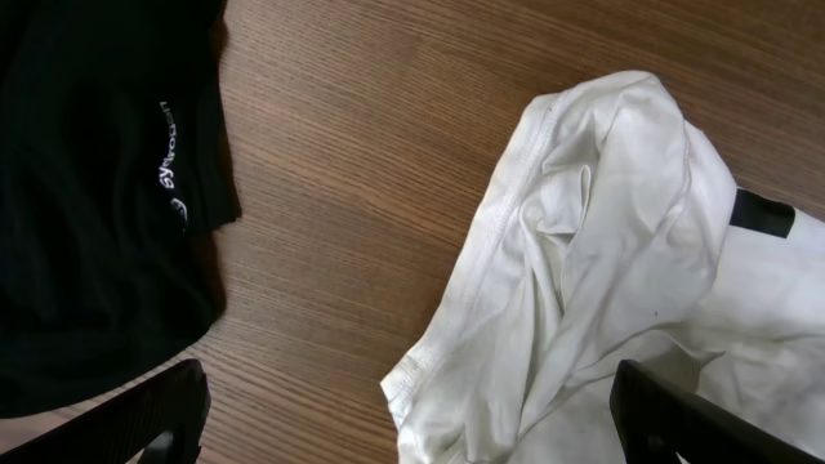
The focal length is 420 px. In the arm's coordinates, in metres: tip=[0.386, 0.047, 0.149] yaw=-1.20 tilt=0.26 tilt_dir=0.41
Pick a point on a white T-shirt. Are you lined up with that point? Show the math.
White T-shirt: at (611, 272)
Spot straight below the gripper: (414, 237)
Error right in the picture ≈ 0.104 m
Error up in the picture ≈ -0.011 m
Picture right, in the arm's axes = (cos(yaw), sin(yaw)) = (cos(-1.20), sin(-1.20)) = (0.362, -0.932)
Picture up, in the arm's axes = (-sin(yaw), cos(yaw)) = (0.932, 0.362)
Move = error right × picture right + error up × picture up = 0.104 × (0.362, -0.932) + (-0.011) × (0.932, 0.362) = (0.027, -0.101) m
Target = tip + move = (0.386, 0.047) + (0.027, -0.101) = (0.413, -0.054) m
Distance to move = √(0.027² + (-0.101)²) = 0.105 m
Lined up (within 0.02 m)? 0.105 ≥ 0.02, so no
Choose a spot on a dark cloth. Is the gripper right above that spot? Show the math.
Dark cloth: at (116, 186)
Spot straight below the gripper: (414, 237)
Error right in the picture ≈ -0.163 m
Error up in the picture ≈ 0.031 m
Picture right, in the arm's axes = (cos(yaw), sin(yaw)) = (cos(-1.20), sin(-1.20)) = (0.362, -0.932)
Picture up, in the arm's axes = (-sin(yaw), cos(yaw)) = (0.932, 0.362)
Move = error right × picture right + error up × picture up = -0.163 × (0.362, -0.932) + 0.031 × (0.932, 0.362) = (-0.030, 0.163) m
Target = tip + move = (0.386, 0.047) + (-0.030, 0.163) = (0.356, 0.210) m
Distance to move = √((-0.030)² + 0.163²) = 0.166 m
Lined up (within 0.02 m)? 0.166 ≥ 0.02, so no
